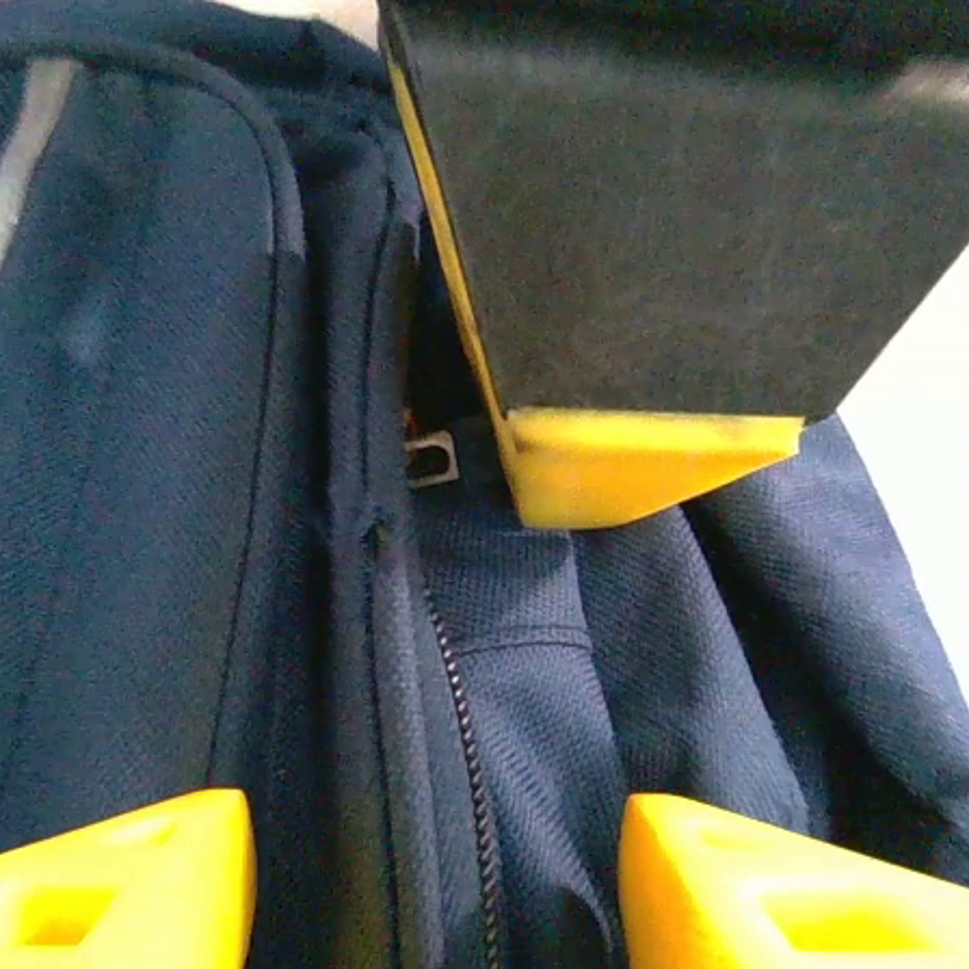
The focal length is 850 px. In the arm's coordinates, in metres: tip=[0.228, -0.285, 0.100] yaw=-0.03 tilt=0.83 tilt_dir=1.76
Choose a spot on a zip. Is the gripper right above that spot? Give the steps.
Zip: at (487, 833)
Spot straight below the gripper: (434, 836)
Error right in the image ~ 0.006 m
Error up in the image ~ 0.001 m
Image right, in the arm's axes = (cos(yaw), sin(yaw)) = (cos(-0.03), sin(-0.03)) = (1.000, -0.030)
Image up, in the arm's axes = (-sin(yaw), cos(yaw)) = (0.030, 1.000)
Move = error right * image right + error up * image up = 0.006 * (1.000, -0.030) + 0.001 * (0.030, 1.000) = (0.006, 0.001) m
New position = tip + move = (0.228, -0.285) + (0.006, 0.001) = (0.234, -0.284) m
Distance to move = sqrt(0.006**2 + 0.001**2) = 0.006 m
Lined up (within 0.02 m)? 0.006 < 0.02, so yes
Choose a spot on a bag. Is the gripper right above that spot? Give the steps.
Bag: at (102, 329)
Spot straight below the gripper: (434, 836)
Error right in the image ~ -0.055 m
Error up in the image ~ 0.076 m
Image right, in the arm's axes = (cos(yaw), sin(yaw)) = (cos(-0.03), sin(-0.03)) = (1.000, -0.030)
Image up, in the arm's axes = (-sin(yaw), cos(yaw)) = (0.030, 1.000)
Move = error right * image right + error up * image up = -0.055 * (1.000, -0.030) + 0.076 * (0.030, 1.000) = (-0.053, 0.078) m
New position = tip + move = (0.228, -0.285) + (-0.053, 0.078) = (0.175, -0.207) m
Distance to move = sqrt((-0.053)**2 + 0.078**2) = 0.094 m
Lined up (within 0.02 m)? 0.094 >= 0.02, so no
